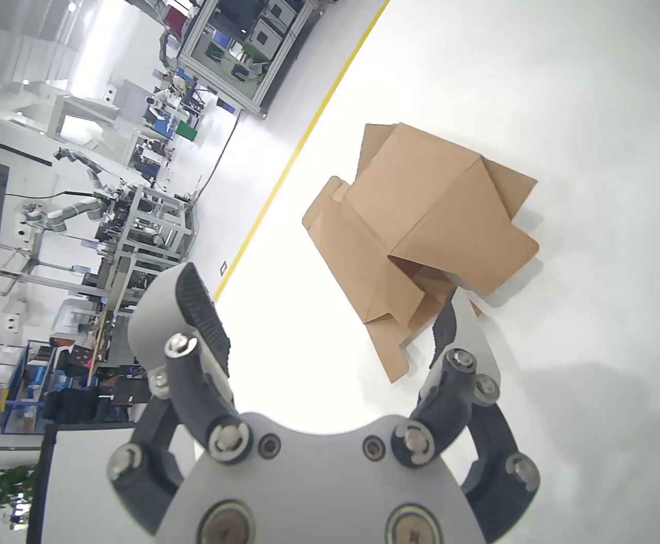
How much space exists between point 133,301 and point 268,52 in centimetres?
380.6

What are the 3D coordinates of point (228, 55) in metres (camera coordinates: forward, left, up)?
(2.238, 0.895, 2.100)

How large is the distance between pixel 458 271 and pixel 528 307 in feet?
0.158

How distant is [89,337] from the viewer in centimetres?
310.1

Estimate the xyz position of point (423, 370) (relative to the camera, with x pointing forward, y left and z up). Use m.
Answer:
(0.179, -0.075, -0.071)

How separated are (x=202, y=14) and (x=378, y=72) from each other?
2.800 metres

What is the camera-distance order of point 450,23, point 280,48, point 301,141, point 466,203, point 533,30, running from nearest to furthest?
point 466,203 → point 533,30 → point 450,23 → point 301,141 → point 280,48

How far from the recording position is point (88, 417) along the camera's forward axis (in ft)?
11.082

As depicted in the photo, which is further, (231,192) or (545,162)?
(231,192)

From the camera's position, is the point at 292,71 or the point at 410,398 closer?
the point at 410,398

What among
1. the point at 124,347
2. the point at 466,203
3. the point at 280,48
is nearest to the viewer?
the point at 466,203

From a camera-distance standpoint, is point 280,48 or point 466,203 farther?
point 280,48

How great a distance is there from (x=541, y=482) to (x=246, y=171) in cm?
286.8

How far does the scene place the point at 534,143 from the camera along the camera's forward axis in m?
0.161

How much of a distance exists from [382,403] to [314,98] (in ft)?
7.276

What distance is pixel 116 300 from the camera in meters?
3.229

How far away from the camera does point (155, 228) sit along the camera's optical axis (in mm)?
3669

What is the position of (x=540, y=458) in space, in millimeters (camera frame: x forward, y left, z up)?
(120, -118, -99)

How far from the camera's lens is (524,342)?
14.1 cm

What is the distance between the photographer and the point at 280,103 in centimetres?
236.4

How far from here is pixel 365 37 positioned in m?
1.559

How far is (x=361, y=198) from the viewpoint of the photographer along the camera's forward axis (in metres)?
0.198

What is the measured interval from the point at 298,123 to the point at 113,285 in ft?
11.094
